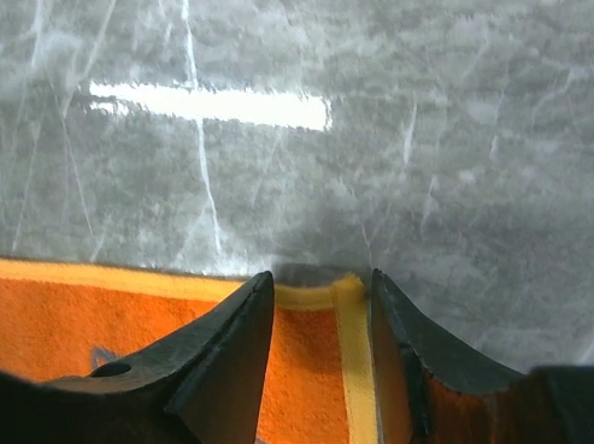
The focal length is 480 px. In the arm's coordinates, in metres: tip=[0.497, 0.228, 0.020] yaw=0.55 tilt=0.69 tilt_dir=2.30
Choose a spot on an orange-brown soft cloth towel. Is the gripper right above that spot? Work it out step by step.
Orange-brown soft cloth towel: at (40, 320)
Spot straight below the gripper: (322, 282)
Gap right in the picture ≈ -0.103 m
Gap up in the picture ≈ -0.018 m
Picture right, in the arm's axes = (cos(yaw), sin(yaw)) = (cos(0.55), sin(0.55)) = (0.853, 0.523)
Picture up, in the arm's axes = (-sin(yaw), cos(yaw)) = (-0.523, 0.853)
Move = gap right * picture right + gap up * picture up = -0.103 * (0.853, 0.523) + (-0.018) * (-0.523, 0.853) = (-0.078, -0.069) m
Target = tip + move = (0.497, 0.228) + (-0.078, -0.069) = (0.419, 0.159) m
Distance to move = sqrt((-0.078)^2 + (-0.069)^2) = 0.104 m
Lined up (within 0.02 m)? 0.104 >= 0.02, so no
